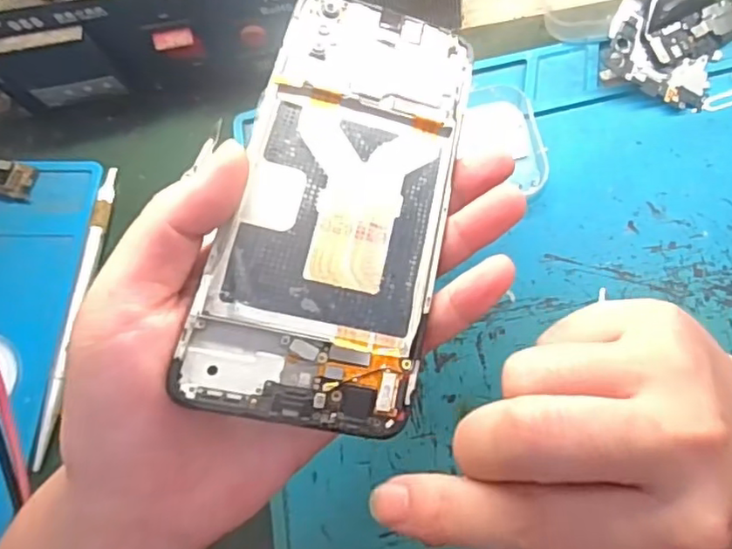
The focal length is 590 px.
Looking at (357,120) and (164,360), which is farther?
(357,120)

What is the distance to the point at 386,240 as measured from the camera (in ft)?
0.691

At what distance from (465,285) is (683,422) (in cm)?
8.0

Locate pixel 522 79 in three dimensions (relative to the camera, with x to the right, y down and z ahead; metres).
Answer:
(0.088, -0.110, 0.312)

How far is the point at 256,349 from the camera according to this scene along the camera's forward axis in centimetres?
19.7

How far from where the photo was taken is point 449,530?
16.9cm

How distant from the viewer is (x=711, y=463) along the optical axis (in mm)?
150

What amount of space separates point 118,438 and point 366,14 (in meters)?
0.167

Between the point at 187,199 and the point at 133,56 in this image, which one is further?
the point at 133,56

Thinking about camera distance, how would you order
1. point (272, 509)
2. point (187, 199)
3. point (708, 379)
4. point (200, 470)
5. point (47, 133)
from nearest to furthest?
point (708, 379)
point (187, 199)
point (200, 470)
point (272, 509)
point (47, 133)

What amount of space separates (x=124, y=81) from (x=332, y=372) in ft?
0.701

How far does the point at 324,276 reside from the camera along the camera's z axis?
20.5 cm

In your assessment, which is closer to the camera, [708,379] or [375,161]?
[708,379]

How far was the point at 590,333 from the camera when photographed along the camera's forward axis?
18.4 cm

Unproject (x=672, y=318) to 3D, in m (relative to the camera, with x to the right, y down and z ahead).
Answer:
(0.098, 0.014, 0.178)

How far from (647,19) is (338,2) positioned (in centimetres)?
17.6

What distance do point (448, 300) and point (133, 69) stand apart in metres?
0.214

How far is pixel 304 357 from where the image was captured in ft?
0.643

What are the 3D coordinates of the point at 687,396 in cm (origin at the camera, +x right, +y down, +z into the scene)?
(8.9, 3.4, 15.5)

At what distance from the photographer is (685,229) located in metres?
0.277

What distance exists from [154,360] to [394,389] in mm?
71

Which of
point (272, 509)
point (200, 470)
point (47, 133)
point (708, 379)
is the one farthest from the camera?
point (47, 133)

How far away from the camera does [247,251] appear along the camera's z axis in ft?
0.670
